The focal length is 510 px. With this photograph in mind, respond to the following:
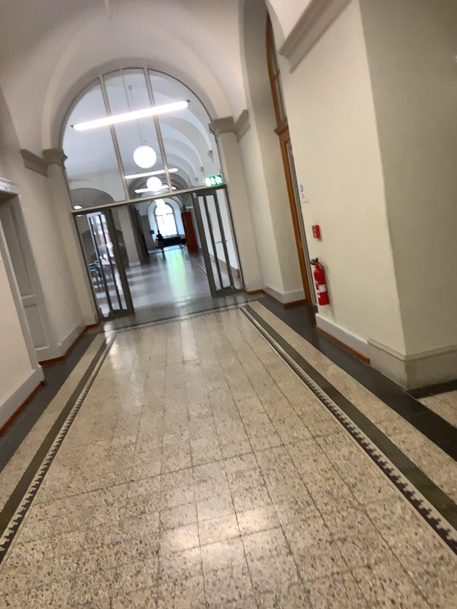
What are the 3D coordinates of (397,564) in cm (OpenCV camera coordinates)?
(69, 107, 207)

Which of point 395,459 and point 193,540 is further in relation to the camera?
point 395,459

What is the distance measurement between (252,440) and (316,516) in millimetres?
1004

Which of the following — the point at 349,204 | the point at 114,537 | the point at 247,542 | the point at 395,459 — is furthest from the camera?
the point at 349,204

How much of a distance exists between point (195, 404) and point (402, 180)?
2407 mm

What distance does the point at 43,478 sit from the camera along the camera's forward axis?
3471mm

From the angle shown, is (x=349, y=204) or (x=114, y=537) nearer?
(x=114, y=537)

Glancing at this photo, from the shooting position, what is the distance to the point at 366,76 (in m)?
3.44

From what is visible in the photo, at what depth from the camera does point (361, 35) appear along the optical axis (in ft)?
11.1

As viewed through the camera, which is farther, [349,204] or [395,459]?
[349,204]

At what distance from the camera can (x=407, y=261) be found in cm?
367

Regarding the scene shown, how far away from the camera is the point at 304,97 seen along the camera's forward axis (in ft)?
16.1

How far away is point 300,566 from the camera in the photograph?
7.07 ft

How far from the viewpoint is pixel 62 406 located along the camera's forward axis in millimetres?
4859

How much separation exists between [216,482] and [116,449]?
1.05 metres

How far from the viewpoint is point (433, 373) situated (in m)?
3.75

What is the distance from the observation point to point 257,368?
16.3ft

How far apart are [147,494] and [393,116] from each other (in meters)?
2.96

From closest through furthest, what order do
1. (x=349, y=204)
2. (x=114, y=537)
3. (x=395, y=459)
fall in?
(x=114, y=537) < (x=395, y=459) < (x=349, y=204)

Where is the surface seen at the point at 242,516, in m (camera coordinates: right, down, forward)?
(0.07, 1.09, 2.58)

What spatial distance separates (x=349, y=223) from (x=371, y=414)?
5.50 feet

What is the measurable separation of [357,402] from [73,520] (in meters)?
2.07

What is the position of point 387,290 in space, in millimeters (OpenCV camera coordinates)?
(1185, -93, 3787)
